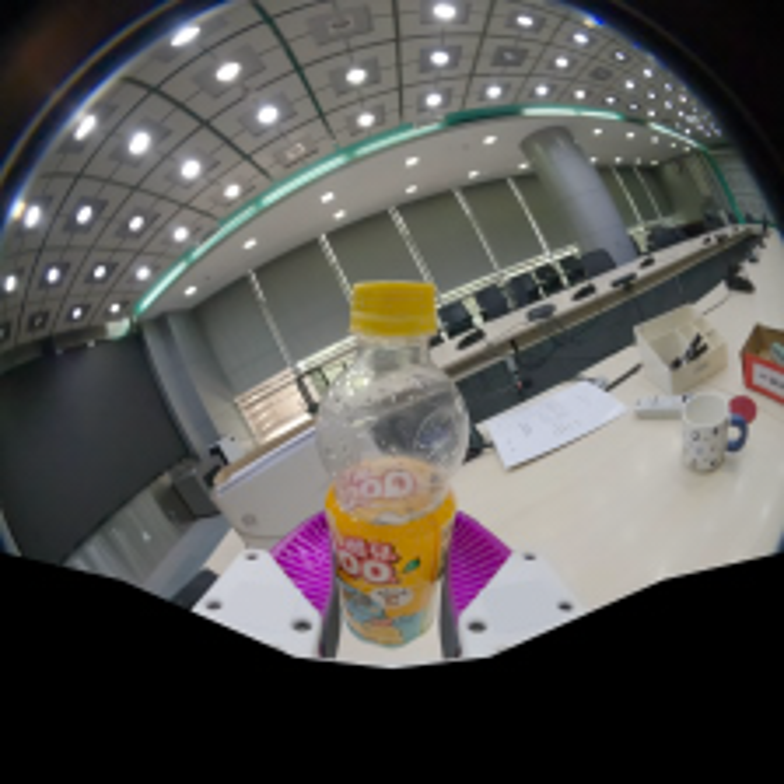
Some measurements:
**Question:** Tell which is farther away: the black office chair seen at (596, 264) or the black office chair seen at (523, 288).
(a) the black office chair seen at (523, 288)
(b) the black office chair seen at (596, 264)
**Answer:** (a) the black office chair seen at (523, 288)

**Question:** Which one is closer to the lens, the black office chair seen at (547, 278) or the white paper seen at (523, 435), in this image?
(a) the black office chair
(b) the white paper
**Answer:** (b) the white paper

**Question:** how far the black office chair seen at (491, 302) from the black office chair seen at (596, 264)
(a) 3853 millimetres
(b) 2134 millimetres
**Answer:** (b) 2134 millimetres

